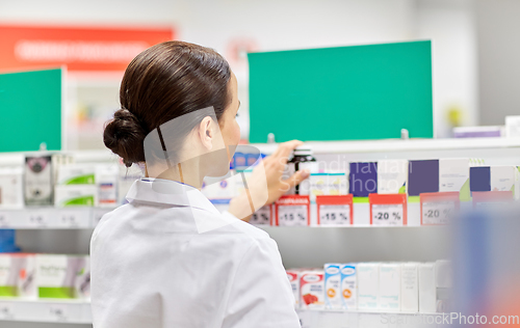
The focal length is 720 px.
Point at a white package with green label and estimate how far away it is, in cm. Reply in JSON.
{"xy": [57, 275], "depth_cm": 186.6}
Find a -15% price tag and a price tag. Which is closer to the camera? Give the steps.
-15% price tag: at (335, 215), depth ≈ 159.6 cm
Price tag: at (74, 218), depth ≈ 179.8 cm
Depths: 159.6 < 179.8
Closer to the camera: -15% price tag
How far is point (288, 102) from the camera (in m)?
1.775
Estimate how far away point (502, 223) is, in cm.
109.5
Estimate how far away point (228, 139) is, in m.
1.155
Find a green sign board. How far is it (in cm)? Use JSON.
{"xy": [341, 93], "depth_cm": 174.2}
